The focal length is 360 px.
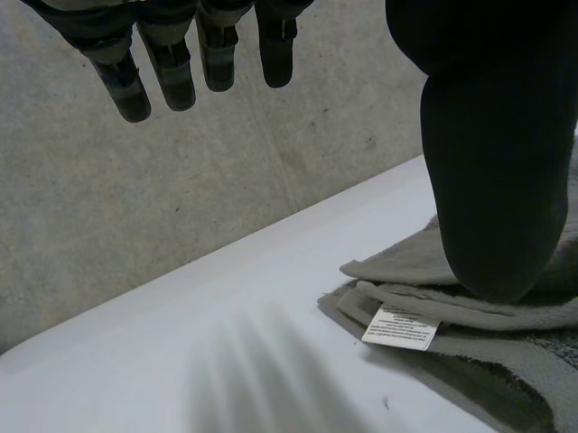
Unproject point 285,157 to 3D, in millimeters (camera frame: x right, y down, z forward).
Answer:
(-8, -123, 703)

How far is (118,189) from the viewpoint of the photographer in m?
0.610

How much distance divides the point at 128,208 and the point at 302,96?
1.276 ft

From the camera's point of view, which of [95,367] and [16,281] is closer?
[95,367]

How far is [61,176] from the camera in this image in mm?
579

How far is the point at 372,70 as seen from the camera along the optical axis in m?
0.743

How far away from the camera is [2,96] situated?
540 mm

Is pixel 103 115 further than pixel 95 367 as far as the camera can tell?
Yes

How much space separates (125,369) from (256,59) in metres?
0.552

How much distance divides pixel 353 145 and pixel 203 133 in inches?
12.17

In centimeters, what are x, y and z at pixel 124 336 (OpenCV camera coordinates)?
(-22.6, 15.9, 48.0)

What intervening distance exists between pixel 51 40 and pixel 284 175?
0.439m

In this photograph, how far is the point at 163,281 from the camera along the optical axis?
61.4 centimetres

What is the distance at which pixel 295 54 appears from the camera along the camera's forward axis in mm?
685

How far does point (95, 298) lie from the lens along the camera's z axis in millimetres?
615

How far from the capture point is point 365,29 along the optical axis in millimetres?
727

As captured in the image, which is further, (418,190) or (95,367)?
(418,190)
